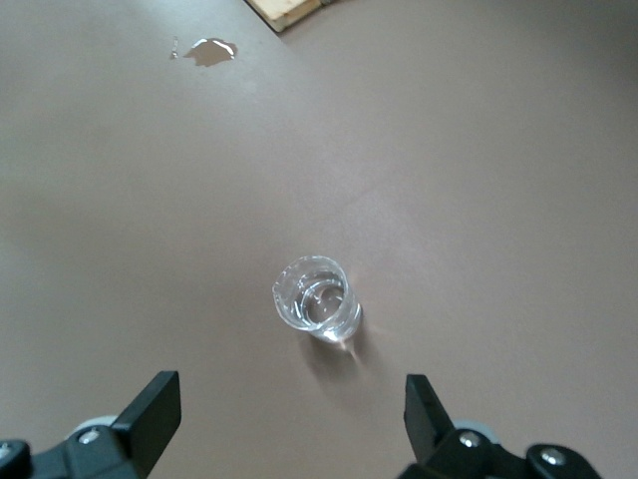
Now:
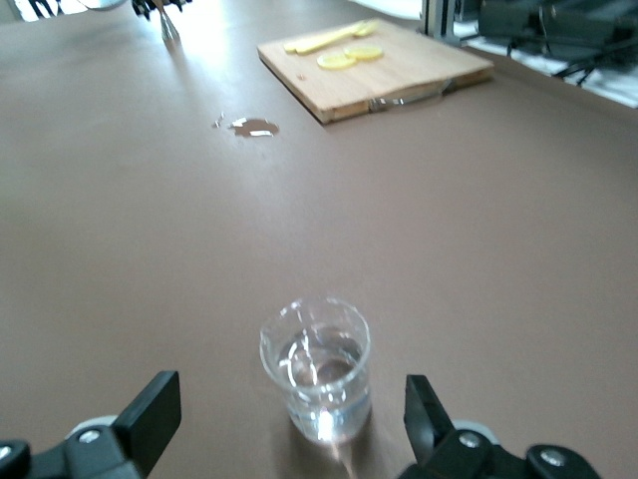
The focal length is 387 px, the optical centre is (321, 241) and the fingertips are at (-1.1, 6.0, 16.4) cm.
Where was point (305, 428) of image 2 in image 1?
[320, 336]
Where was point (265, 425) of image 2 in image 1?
[293, 337]
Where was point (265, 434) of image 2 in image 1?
[294, 343]
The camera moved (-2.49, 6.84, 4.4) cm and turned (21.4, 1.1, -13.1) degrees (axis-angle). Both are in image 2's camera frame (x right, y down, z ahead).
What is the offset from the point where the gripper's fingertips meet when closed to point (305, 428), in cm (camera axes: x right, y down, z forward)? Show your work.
Match in image 1: (320, 336)
Lens distortion: small
Corrected for the turn = (320, 336) rotated by (-21.4, -1.1, 13.1) degrees = (267, 508)
Disparity in y = 508 - 428 = 80 px
Pixels from centre = 508 - 241 = 267 px
Depth = (focal length * move down - pixels from centre * move ahead) / disparity = (387 * 6.84 - 267 * 4.4) / 80 = (2647.08 - 1174.8) / 80 = 1472.28 / 80 = 18.4 cm
Right of the camera = (x - centre x) * depth / focal length = (305 - 321) * 18.4 / 387 = -0.8 cm
Down from the camera = (y - centre y) * depth / focal length = (428 - 241) * 18.4 / 387 = 8.9 cm
Offset = (right, down, depth) - fingertips = (-0.8, 8.9, 18.4) - (-1.1, 6.0, 16.4) = (0.3, 2.9, 2.0) cm
Between the fingers? no
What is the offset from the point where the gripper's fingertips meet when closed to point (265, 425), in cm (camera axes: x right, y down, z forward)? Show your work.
Match in image 1: (293, 337)
Lens distortion: small
Corrected for the turn = (293, 337) rotated by (-21.4, -1.1, 13.1) degrees = (236, 502)
Disparity in y = 502 - 425 = 77 px
Pixels from centre = 502 - 241 = 261 px
Depth = (focal length * move down - pixels from centre * move ahead) / disparity = (387 * 6.84 - 261 * 4.4) / 77 = (2647.08 - 1148.4) / 77 = 1498.68 / 77 = 19.5 cm
Right of the camera: about -2.9 cm
Down from the camera: about 9.4 cm
Offset = (right, down, depth) - fingertips = (-2.9, 9.4, 19.5) - (-1.1, 6.0, 16.4) = (-1.8, 3.4, 3.1) cm
Between the fingers? no
